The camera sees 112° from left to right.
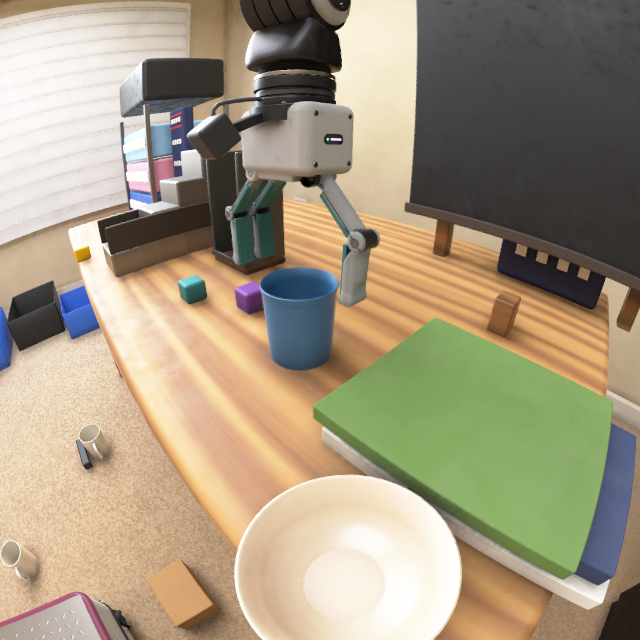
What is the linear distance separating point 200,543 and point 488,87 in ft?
4.19

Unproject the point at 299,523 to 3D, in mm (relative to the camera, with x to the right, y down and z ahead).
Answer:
(-13, 127, 177)

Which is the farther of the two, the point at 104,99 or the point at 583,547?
the point at 104,99

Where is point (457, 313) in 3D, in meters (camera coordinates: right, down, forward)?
(0.199, -0.009, 0.447)

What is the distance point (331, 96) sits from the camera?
0.662ft

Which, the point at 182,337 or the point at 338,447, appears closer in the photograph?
the point at 338,447

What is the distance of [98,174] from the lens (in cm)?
198.5

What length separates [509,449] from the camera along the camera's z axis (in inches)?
7.30

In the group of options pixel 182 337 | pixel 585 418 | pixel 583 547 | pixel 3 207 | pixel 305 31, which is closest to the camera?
pixel 583 547

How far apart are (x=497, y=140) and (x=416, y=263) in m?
0.28

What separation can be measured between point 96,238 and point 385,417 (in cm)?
102.5

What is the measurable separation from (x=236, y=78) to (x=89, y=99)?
128.2 centimetres

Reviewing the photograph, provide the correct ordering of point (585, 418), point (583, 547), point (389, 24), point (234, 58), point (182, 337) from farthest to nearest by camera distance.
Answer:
point (234, 58)
point (389, 24)
point (182, 337)
point (585, 418)
point (583, 547)

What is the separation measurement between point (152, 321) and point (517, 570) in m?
0.49

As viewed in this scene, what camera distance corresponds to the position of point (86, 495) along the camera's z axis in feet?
2.75

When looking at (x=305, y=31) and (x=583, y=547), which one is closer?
(x=583, y=547)

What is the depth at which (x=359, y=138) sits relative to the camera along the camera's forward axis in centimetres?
175.4

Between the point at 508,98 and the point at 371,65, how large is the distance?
61.04 inches

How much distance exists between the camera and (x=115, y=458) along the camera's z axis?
3.283 feet

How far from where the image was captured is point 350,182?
1940mm

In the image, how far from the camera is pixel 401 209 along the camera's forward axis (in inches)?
69.21

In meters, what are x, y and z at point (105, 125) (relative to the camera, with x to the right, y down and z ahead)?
(-1.658, -1.504, 1.845)

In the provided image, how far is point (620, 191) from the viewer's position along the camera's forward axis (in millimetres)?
310
